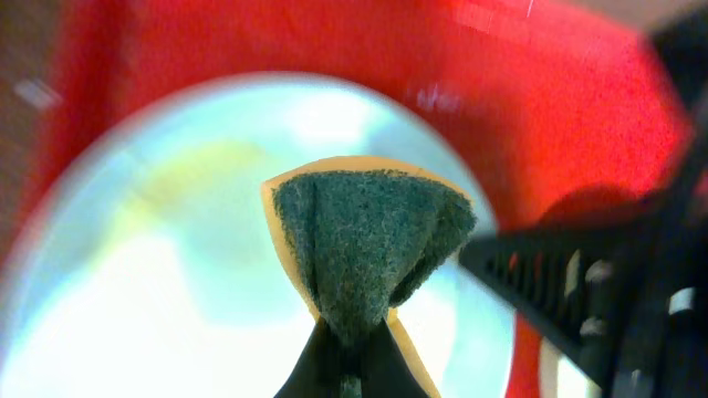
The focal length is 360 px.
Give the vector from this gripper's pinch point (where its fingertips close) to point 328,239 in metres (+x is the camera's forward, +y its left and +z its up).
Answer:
(-0.016, 0.005, 0.025)

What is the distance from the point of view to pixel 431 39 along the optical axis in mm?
199

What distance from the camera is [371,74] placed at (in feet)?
0.601

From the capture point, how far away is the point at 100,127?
0.454 feet

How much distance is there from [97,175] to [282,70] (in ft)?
0.288

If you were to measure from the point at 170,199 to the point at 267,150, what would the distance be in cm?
4.4

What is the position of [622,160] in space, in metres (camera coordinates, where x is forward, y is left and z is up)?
(0.244, -0.183, 0.027)

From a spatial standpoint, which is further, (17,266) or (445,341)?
(445,341)

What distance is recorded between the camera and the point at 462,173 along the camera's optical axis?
0.608 feet

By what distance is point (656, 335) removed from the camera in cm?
11.7

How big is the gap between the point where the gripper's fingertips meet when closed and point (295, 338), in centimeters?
6.8

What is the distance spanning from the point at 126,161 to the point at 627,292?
189mm

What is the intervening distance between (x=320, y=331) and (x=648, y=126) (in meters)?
0.298

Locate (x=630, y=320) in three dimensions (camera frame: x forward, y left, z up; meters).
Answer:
(0.121, -0.094, -0.041)

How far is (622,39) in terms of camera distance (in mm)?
242

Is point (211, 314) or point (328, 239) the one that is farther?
point (211, 314)

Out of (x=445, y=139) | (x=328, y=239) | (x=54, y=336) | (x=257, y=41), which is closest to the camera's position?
(x=328, y=239)

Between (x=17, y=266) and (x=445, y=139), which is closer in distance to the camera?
(x=17, y=266)

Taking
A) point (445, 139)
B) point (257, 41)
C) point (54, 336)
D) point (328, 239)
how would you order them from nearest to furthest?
point (328, 239) < point (54, 336) < point (257, 41) < point (445, 139)

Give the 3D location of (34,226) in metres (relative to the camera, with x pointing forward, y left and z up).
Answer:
(0.129, 0.116, -0.009)

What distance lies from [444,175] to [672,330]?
0.104 metres

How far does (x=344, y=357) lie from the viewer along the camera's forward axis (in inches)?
2.64

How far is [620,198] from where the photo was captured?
9.37 inches

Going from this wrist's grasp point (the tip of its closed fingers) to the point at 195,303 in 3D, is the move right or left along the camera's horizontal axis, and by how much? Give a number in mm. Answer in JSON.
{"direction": "left", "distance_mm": 62}

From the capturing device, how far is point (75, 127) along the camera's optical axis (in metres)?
0.136

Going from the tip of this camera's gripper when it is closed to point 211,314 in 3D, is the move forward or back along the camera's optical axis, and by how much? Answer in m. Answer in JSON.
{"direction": "forward", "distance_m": 0.048}

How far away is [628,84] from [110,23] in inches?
12.51
